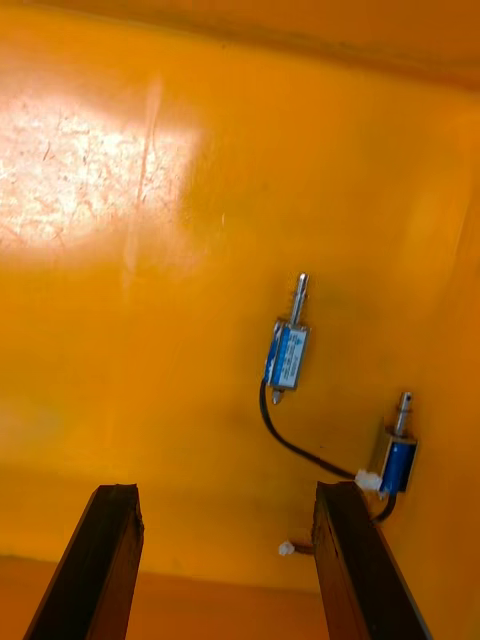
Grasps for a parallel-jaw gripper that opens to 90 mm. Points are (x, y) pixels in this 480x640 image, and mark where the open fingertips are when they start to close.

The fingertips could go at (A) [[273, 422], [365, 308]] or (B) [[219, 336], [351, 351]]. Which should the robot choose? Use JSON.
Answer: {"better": "B", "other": "slips"}

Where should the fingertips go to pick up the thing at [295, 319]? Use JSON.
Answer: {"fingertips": [[246, 337], [323, 351]]}

